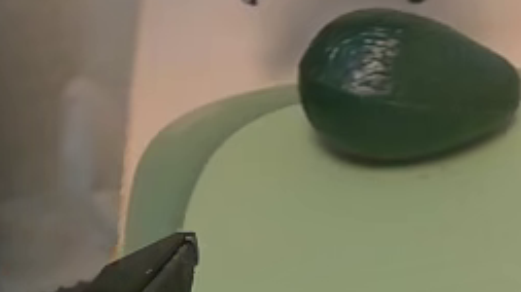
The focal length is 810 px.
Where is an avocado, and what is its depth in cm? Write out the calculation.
Position in the image: (398, 89)
Opposite edges: (299, 85), (519, 85)
Size in pixels = 519 - 299 = 220 px
Actual size ≈ 8.7 cm
Depth = focal length * actual size / size in pixels = 810 * 8.7 / 220 = 32.0 cm
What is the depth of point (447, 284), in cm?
26.0
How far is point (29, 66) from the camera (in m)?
1.005
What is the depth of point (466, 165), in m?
0.310
